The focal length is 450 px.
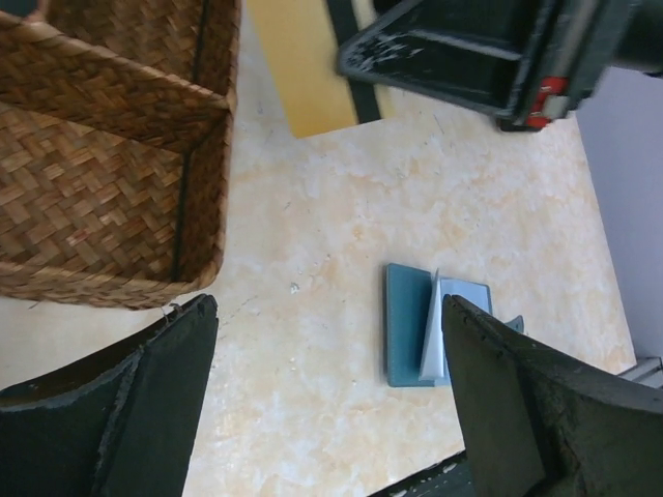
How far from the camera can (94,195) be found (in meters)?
0.266

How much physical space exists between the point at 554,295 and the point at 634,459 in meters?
0.569

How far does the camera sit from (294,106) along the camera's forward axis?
21.8cm

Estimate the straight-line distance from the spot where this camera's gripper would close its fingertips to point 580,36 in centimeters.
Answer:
13.2

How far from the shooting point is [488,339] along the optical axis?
10.8 cm

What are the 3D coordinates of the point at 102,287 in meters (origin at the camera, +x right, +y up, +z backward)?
(-0.105, -0.018, -0.203)

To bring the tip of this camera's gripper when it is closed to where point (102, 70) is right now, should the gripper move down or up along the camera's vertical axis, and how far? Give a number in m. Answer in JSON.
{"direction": "up", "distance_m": 0.107}

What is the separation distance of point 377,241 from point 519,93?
23.0cm

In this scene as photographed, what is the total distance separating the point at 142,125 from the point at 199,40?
98 mm

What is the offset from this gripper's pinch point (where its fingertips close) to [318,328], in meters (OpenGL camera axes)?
(-0.009, -0.042, -0.195)

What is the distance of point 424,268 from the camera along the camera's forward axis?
431 mm

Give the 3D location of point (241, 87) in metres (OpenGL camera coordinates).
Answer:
(-0.070, 0.126, -0.348)

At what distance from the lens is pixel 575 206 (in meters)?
0.657

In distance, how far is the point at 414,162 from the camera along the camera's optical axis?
1.494 feet

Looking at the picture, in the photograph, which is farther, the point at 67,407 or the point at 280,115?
the point at 280,115

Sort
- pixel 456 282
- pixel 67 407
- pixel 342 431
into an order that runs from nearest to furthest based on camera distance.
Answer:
pixel 67 407 < pixel 342 431 < pixel 456 282

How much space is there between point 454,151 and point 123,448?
477mm

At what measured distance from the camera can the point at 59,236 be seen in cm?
25.1

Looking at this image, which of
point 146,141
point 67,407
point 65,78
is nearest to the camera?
point 67,407

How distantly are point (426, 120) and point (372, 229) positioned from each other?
159 millimetres

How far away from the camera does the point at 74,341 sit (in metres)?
0.245

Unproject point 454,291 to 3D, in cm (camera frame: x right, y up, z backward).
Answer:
(11.8, -4.1, -43.0)

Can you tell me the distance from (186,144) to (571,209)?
567 millimetres

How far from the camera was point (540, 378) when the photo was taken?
0.084 metres

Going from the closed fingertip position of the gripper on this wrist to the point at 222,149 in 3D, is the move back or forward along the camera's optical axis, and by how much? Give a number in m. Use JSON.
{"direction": "forward", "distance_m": 0.094}

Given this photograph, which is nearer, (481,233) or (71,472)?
(71,472)

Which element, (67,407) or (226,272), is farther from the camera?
(226,272)
